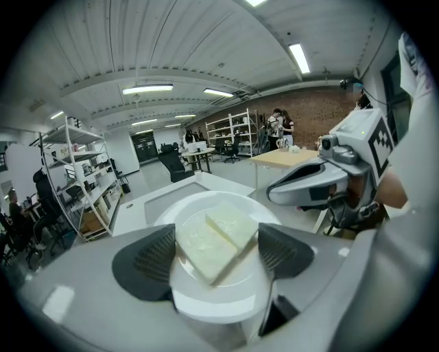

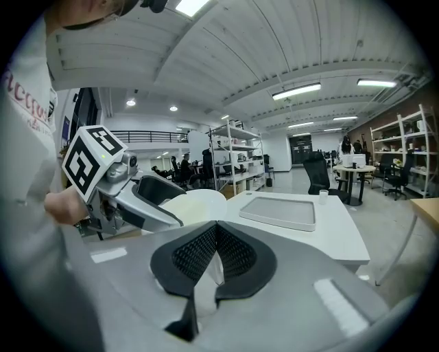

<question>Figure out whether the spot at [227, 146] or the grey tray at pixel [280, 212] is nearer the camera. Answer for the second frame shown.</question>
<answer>the grey tray at pixel [280, 212]</answer>
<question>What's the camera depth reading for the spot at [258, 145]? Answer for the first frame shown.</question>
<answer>367 cm</answer>
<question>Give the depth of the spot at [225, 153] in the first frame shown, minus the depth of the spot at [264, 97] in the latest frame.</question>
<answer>139 cm</answer>
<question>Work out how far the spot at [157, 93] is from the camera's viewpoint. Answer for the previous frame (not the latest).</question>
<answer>231 cm</answer>
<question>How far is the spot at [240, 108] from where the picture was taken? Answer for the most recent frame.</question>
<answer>290 cm</answer>
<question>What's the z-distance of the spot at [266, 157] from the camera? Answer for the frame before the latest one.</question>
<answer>112 cm</answer>
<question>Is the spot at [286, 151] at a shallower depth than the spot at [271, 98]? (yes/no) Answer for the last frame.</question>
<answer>no</answer>
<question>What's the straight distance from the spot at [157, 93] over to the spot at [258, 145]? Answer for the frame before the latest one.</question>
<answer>379 cm</answer>
